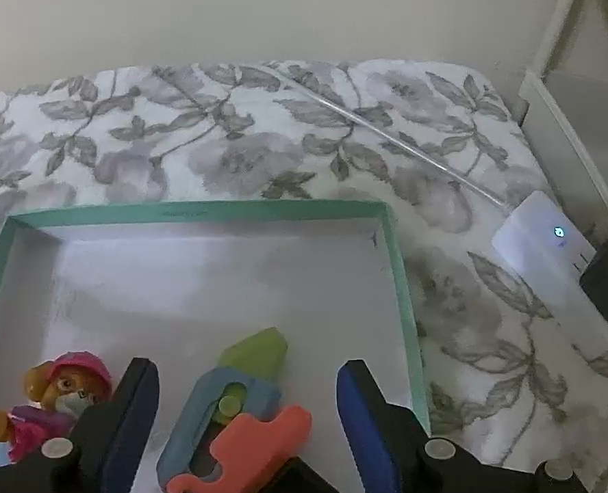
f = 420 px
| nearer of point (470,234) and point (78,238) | point (78,238) |
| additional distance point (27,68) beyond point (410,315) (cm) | 12.3 |
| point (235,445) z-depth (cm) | 16.6 |
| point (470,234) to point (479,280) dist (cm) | 3.4 |
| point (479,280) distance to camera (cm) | 25.2 |
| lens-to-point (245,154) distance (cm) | 28.6 |
